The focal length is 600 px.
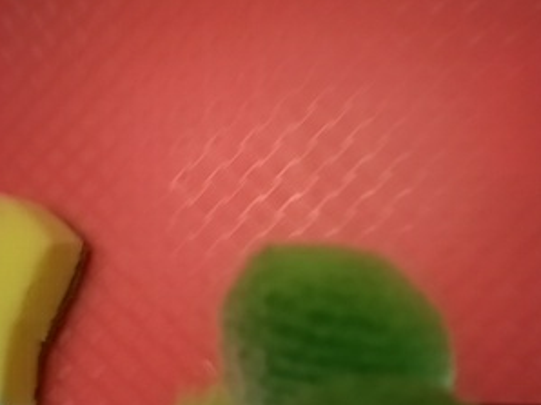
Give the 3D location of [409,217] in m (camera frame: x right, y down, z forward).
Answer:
(0.046, 0.005, 0.198)

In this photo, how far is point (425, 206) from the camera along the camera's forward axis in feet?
0.649

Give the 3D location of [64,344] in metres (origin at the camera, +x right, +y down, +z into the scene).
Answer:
(-0.071, 0.049, 0.203)

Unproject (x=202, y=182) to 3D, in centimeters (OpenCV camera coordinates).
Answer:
(-2.3, -0.7, 20.7)

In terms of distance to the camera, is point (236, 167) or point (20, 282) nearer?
point (20, 282)

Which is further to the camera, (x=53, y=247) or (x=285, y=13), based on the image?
(x=285, y=13)

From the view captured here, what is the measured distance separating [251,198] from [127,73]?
64 mm

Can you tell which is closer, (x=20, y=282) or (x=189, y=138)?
(x=20, y=282)

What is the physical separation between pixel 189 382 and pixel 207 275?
3.6 centimetres

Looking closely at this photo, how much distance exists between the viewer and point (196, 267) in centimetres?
20.2

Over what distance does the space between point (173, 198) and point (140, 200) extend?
1.2cm

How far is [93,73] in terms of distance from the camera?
21.7 centimetres

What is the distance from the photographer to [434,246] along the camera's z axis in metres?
0.196

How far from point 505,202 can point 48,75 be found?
0.166 m

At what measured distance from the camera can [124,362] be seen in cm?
20.0

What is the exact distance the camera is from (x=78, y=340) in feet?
0.666

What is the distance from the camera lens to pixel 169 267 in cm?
20.3

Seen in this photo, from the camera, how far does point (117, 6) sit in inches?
8.64

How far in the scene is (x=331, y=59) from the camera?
0.208m

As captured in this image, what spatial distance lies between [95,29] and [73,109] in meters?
0.030

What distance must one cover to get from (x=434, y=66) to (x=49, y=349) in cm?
16.3
